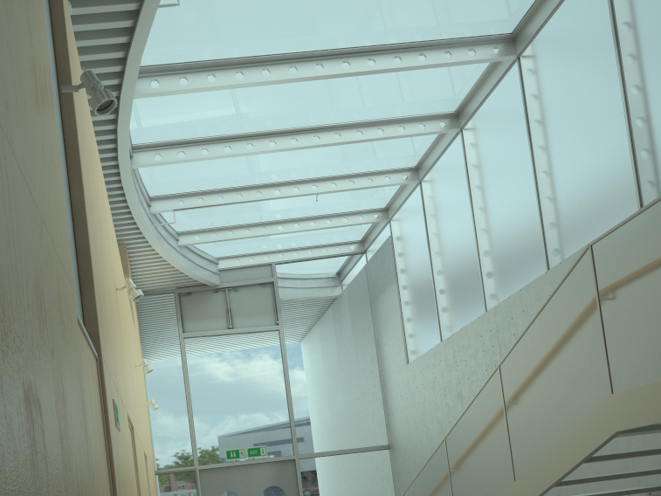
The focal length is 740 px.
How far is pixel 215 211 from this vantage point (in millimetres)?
12839

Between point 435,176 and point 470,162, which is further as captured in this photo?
point 435,176

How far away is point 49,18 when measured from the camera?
13.6 ft

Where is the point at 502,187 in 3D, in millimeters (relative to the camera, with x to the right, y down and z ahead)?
(2130, -687, 9986)

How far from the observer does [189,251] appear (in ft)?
46.0

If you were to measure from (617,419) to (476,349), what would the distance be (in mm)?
5852

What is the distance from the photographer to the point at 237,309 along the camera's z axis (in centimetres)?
1503

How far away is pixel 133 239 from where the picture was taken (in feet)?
38.9

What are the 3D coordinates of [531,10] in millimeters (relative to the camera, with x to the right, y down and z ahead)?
(2143, -2418, 9223)

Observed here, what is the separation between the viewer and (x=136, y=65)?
24.4ft

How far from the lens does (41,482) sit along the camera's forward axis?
1.45 metres

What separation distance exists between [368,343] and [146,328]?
4468 mm

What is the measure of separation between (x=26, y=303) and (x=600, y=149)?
7.21 metres

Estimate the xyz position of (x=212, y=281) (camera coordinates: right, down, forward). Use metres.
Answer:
(-2.29, 0.64, 14.75)

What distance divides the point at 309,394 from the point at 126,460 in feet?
33.7

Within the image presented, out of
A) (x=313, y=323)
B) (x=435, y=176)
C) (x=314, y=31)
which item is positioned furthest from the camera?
(x=313, y=323)

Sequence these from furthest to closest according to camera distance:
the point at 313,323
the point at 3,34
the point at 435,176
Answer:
the point at 313,323 > the point at 435,176 > the point at 3,34

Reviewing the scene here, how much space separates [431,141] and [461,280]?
7.06 feet

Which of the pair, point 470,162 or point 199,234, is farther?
point 199,234

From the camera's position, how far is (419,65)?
30.6ft

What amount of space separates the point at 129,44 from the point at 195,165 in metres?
3.75

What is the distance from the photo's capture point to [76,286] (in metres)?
3.60

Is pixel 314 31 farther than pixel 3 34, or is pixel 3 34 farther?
pixel 314 31
